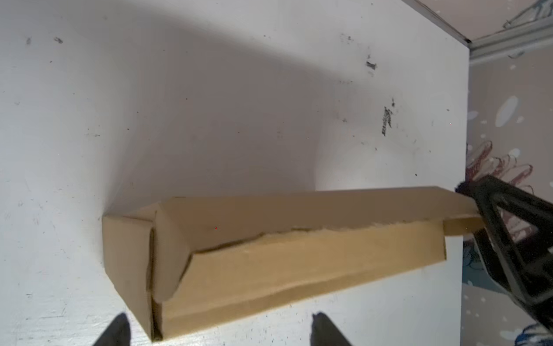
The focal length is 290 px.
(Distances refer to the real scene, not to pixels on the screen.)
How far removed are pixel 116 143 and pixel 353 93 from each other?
370 mm

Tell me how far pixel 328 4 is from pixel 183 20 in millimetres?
247

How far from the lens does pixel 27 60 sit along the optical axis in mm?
218

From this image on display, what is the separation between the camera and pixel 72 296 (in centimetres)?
24.4

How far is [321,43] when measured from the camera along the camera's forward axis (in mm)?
454

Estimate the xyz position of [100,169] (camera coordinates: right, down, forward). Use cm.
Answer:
(-17.0, -0.3, 25.8)

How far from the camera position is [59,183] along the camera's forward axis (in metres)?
0.236

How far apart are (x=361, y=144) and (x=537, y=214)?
0.888 ft

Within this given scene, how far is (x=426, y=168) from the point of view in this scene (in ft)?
2.074

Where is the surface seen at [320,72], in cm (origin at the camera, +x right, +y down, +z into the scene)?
(6.0, -14.0, 45.1)

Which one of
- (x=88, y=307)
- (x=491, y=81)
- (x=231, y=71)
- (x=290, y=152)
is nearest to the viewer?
(x=88, y=307)

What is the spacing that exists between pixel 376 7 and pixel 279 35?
232 millimetres

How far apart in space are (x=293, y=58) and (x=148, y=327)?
36.1 centimetres

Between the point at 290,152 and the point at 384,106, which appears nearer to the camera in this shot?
the point at 290,152

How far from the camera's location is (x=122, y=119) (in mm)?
271

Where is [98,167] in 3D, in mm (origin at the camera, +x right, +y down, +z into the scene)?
(-172, -5, 257)

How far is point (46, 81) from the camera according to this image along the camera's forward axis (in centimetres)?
22.8

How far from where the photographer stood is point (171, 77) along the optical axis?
0.303 metres

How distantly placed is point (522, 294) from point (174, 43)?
35.0 centimetres

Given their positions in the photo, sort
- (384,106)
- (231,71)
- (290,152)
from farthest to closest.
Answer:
(384,106) → (290,152) → (231,71)

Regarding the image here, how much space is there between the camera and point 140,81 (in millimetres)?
282

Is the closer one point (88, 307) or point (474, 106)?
point (88, 307)
